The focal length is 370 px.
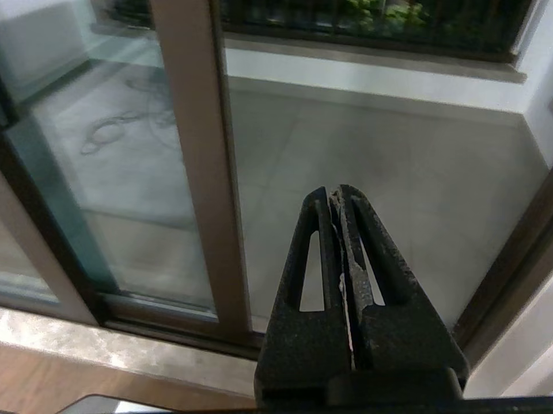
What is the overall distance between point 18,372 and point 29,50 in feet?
3.17

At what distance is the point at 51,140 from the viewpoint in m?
0.72

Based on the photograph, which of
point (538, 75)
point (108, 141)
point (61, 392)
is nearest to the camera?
point (538, 75)

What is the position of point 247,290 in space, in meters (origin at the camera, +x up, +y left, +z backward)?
(-0.209, 0.069, -0.934)

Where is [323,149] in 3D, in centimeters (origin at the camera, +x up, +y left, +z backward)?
(9.7, -8.0, -62.2)

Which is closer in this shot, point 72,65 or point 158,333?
point 72,65

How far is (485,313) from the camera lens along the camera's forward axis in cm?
76.4

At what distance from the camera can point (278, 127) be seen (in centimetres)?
60.5

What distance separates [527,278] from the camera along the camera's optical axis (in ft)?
2.00

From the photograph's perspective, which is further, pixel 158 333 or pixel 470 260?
pixel 158 333

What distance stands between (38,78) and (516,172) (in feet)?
2.60

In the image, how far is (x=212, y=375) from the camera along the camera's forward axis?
1040 mm

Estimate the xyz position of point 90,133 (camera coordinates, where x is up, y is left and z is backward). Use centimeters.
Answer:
(13.0, 32.5, -67.7)

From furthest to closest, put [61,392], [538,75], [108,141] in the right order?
[61,392] > [108,141] > [538,75]

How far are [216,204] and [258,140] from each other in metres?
0.15

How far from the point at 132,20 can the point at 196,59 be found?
9.7cm

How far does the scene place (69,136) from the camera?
700 millimetres

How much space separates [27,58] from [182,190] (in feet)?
1.02

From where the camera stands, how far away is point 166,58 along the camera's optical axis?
0.52 m

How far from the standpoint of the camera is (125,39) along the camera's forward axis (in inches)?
20.68

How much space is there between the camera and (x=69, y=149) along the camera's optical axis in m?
0.73

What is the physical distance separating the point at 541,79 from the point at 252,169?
0.47 m

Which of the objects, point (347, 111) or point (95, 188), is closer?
point (347, 111)
